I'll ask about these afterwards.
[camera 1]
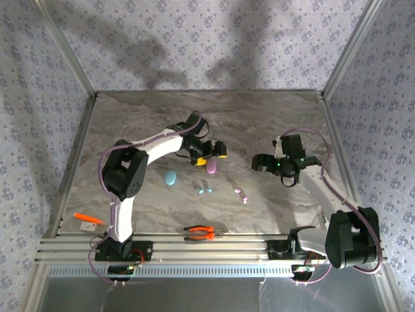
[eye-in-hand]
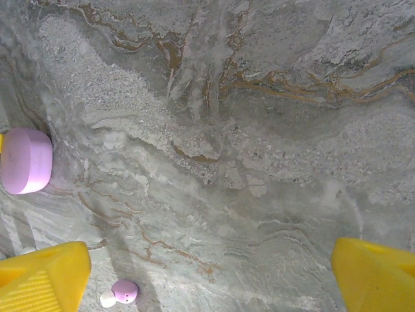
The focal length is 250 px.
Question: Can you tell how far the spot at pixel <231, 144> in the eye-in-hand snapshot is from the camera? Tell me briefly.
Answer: 7.0 in, roughly.

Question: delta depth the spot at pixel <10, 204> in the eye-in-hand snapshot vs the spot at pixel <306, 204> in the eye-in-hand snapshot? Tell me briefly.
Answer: Depth difference is 3.9 in.

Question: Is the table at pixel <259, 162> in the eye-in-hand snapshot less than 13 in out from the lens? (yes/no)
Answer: Yes

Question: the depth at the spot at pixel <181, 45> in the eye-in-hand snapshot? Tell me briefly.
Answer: The depth is 7.6 in.

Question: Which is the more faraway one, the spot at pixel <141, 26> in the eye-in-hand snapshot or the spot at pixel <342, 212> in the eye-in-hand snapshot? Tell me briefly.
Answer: It's the spot at pixel <141, 26> in the eye-in-hand snapshot.

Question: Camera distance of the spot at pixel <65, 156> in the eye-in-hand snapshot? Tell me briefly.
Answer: Close to 9.2 in.

